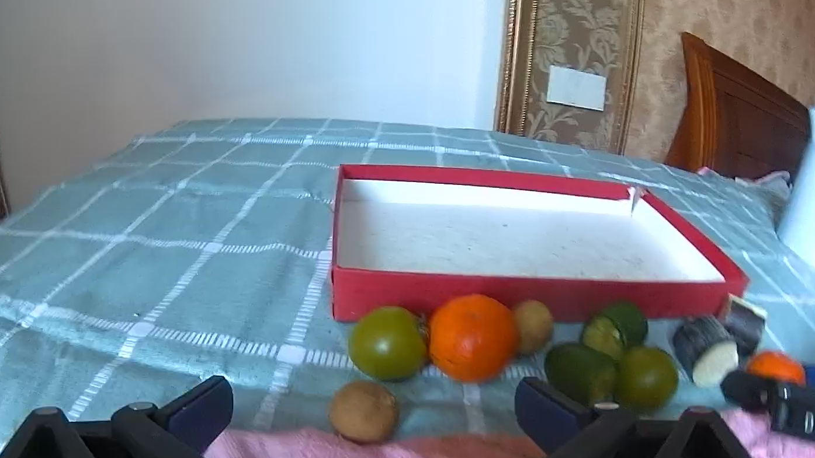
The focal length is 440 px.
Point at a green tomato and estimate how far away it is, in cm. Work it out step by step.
Location: (386, 343)
Edge pixels: (350, 356), (422, 333)
Size in pixels = sqrt((422 - 350)^2 + (356 - 333)^2) = 76 px
Physical size ≈ 3.4 cm
Distance from the camera = focal length * physical size / size in pixels = 440 * 3.4 / 76 = 19.7 cm
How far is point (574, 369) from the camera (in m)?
0.180
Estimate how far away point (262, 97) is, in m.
0.864
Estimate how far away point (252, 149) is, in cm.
53.6
